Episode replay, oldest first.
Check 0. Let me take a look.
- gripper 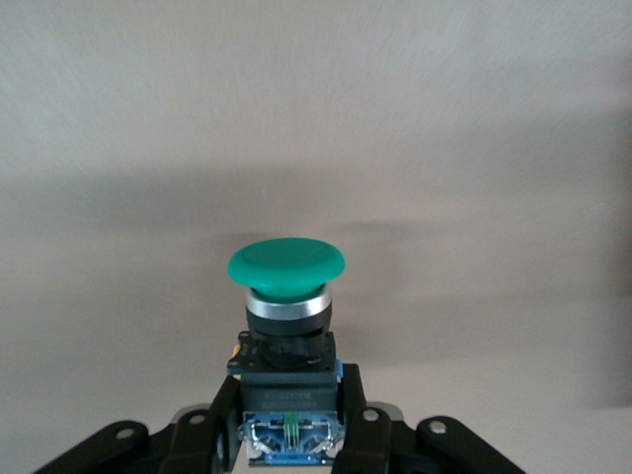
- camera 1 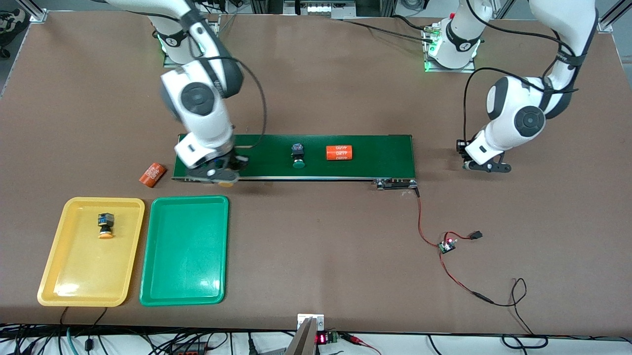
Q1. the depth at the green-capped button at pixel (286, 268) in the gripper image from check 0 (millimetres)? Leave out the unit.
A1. 123

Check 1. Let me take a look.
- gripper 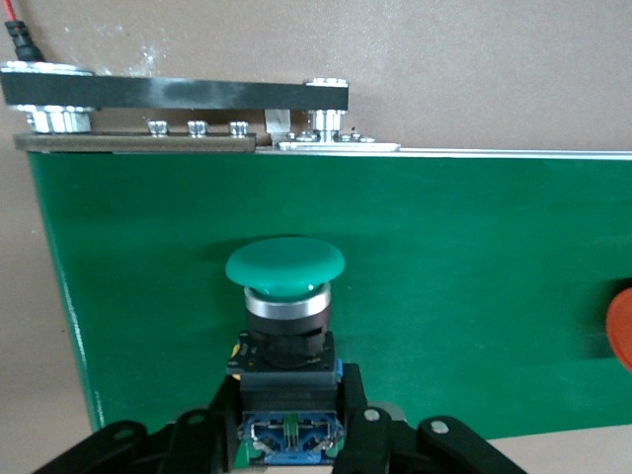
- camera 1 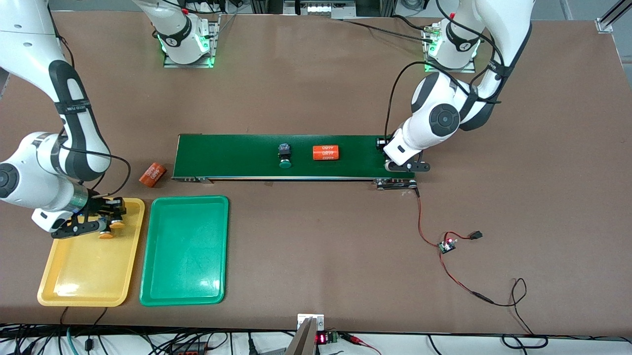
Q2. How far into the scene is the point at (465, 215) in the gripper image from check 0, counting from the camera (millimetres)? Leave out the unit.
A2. 183

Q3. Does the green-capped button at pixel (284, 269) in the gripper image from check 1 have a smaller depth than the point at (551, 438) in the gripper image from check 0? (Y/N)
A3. Y

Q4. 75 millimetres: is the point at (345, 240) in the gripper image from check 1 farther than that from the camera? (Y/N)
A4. Y

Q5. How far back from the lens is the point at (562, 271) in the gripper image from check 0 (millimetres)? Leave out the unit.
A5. 191

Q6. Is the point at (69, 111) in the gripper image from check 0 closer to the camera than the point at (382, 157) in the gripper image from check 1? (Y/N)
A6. N

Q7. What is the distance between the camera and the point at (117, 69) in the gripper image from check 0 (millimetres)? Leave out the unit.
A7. 164

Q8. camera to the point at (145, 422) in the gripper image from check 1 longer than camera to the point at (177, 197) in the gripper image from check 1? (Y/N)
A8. Y

